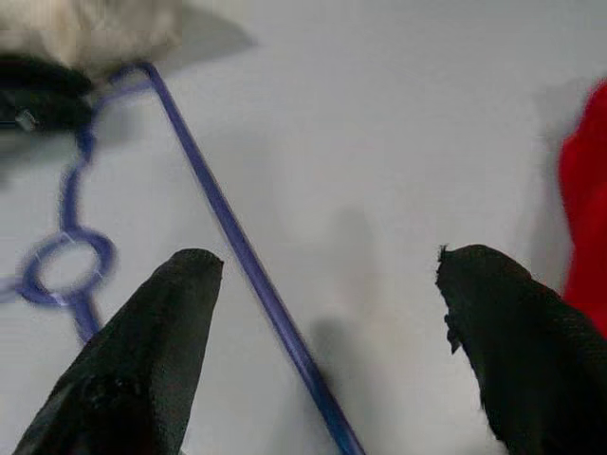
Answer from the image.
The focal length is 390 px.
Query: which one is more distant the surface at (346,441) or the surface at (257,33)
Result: the surface at (257,33)
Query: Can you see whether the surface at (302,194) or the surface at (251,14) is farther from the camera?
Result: the surface at (251,14)
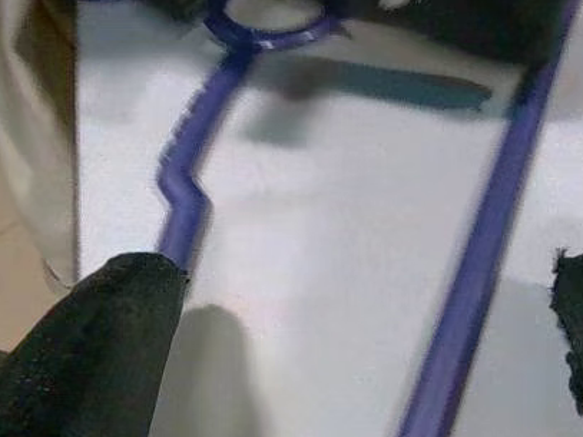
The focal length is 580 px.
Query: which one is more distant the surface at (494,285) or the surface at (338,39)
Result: the surface at (338,39)
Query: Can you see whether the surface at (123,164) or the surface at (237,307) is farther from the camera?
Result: the surface at (123,164)
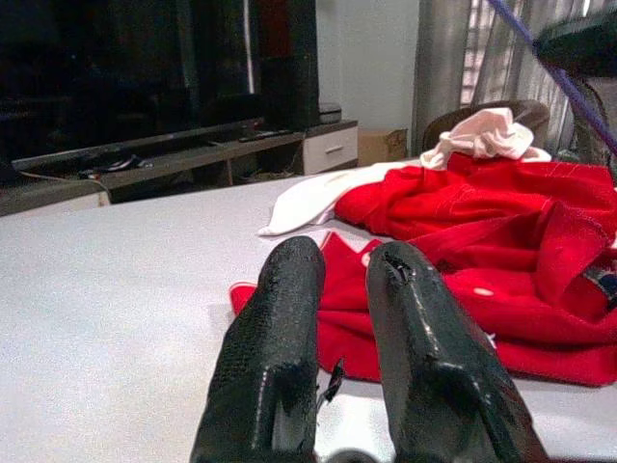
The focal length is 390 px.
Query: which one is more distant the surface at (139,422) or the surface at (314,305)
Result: the surface at (139,422)
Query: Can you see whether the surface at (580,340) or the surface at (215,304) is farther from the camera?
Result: the surface at (215,304)
